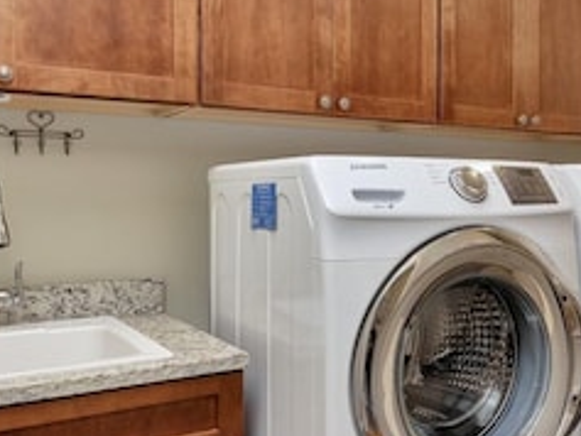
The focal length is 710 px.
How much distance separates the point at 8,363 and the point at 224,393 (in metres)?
0.60

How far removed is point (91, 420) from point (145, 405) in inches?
3.8

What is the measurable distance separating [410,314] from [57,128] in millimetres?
1151

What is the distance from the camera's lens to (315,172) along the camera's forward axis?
1.39 meters

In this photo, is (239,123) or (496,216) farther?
(239,123)

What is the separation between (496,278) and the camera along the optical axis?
4.90 feet

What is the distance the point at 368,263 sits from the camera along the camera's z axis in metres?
1.35

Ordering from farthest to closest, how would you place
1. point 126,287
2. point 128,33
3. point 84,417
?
point 126,287, point 128,33, point 84,417

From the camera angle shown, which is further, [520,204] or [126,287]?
[126,287]

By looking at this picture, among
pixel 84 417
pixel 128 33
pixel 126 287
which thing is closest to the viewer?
pixel 84 417

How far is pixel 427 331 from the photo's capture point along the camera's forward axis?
5.23ft

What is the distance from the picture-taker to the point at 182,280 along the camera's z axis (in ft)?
7.15

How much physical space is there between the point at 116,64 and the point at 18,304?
0.67 metres

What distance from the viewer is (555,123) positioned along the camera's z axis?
236 centimetres

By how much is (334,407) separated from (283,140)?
1.16m

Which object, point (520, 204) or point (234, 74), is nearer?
point (520, 204)

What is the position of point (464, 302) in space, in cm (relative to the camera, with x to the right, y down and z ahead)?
(41, 20, 161)

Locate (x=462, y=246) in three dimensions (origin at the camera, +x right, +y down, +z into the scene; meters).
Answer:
(0.36, 0.06, 1.41)

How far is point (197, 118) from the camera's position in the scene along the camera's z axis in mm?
2167

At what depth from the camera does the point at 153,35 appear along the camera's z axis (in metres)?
1.74

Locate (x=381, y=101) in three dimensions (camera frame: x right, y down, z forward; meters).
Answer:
(0.27, -0.34, 2.02)

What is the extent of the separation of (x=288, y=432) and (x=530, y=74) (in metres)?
1.47

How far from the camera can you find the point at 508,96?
88.4 inches
